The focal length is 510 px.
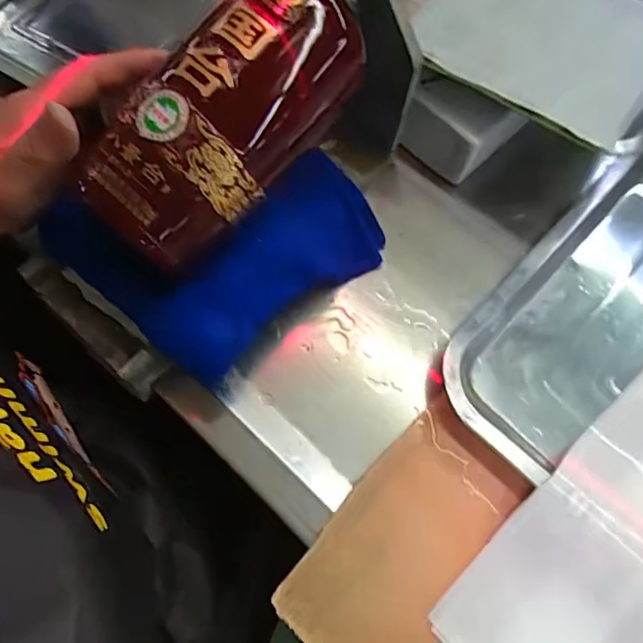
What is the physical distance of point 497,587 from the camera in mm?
276

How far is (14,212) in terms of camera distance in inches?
10.55

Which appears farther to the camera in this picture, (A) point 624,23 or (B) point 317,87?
(A) point 624,23

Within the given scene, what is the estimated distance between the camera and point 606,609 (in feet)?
0.886

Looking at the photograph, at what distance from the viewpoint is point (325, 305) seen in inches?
13.34

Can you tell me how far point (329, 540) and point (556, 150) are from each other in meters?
0.320

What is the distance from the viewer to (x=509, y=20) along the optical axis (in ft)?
1.227

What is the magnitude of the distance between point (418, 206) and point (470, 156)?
5.1 cm

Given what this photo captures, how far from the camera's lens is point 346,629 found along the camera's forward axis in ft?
0.871

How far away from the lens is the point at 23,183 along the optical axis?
0.258m

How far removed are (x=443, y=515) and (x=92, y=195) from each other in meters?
0.253

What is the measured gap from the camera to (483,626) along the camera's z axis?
0.269 meters

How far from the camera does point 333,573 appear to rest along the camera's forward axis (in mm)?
276

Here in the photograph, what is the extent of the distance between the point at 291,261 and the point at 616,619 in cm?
26.9

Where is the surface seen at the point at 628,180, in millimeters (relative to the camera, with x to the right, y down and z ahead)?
(225, -103, 379)

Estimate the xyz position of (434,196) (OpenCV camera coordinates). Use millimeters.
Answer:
(85, -93, 386)

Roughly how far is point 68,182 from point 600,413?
0.336m

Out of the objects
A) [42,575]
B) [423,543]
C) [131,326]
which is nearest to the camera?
[42,575]

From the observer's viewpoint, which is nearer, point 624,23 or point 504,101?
point 504,101

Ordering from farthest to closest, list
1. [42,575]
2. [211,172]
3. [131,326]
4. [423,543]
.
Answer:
[131,326]
[423,543]
[211,172]
[42,575]

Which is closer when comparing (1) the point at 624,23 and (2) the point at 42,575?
(2) the point at 42,575

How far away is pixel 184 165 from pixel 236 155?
0.084 ft

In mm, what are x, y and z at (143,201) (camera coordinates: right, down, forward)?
(-84, -56, 244)
